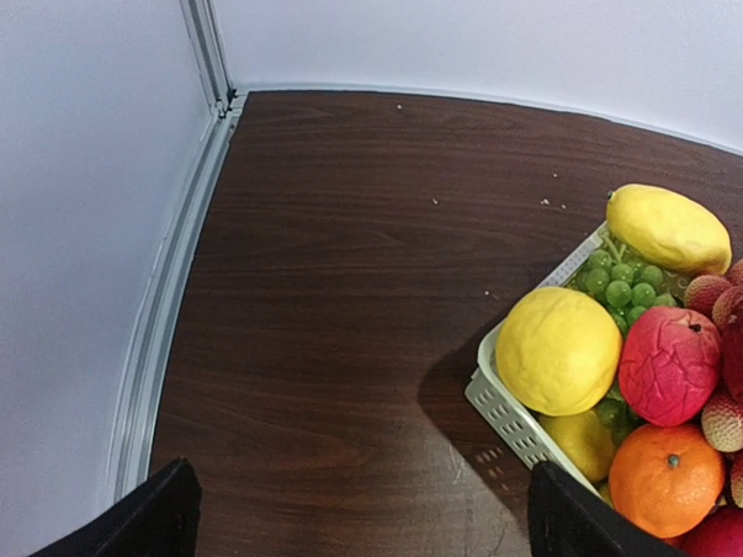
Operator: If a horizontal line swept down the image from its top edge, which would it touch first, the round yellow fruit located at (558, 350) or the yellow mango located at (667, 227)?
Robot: the yellow mango
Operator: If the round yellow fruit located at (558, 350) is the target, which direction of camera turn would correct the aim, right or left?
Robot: right
